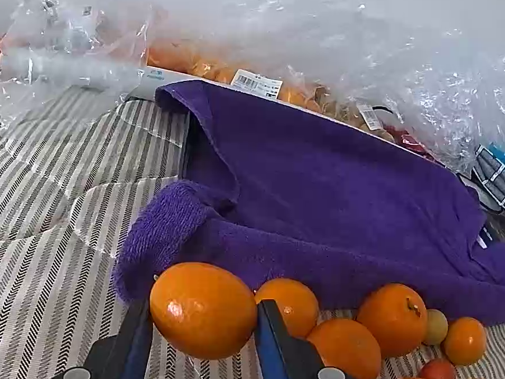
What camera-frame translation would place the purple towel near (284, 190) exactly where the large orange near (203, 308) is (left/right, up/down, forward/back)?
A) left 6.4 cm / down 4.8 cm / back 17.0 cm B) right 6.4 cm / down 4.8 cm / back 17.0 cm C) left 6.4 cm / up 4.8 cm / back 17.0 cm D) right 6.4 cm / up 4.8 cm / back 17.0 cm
A)
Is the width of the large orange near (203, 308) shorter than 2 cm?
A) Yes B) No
B)
